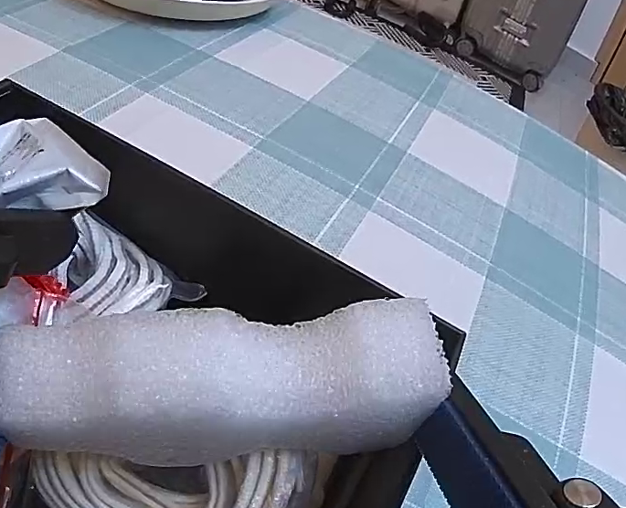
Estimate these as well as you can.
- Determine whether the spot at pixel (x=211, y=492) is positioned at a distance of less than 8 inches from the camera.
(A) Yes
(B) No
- A
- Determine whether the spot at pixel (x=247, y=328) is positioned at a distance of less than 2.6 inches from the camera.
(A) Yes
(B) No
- B
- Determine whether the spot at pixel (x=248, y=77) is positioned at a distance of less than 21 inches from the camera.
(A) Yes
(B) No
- A
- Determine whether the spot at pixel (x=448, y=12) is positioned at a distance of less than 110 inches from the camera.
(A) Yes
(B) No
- A
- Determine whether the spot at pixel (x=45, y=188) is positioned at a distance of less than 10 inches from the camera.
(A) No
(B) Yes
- B
